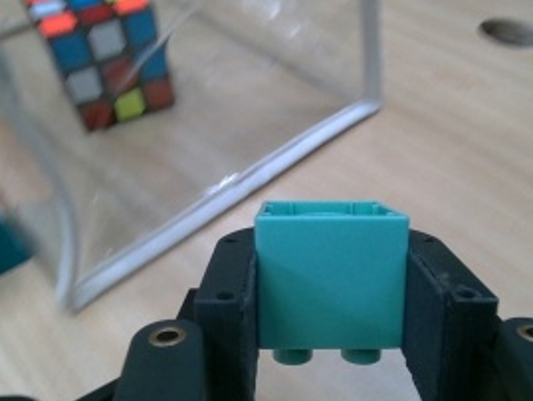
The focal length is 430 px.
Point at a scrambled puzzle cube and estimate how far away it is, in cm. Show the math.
Pixel: (98, 28)
Opposite edges: (55, 64), (157, 30)
Apparent span = √((157 − 55)² + (64 − 30)²) = 108 px
Actual span ≈ 5.3 cm
Depth = focal length × actual span ÷ apparent span = 430 × 5.3 ÷ 108 = 21.1 cm
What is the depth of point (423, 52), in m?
0.31
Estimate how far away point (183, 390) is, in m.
0.06
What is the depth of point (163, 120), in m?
0.25
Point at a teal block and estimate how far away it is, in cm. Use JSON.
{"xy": [331, 247], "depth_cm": 8.9}
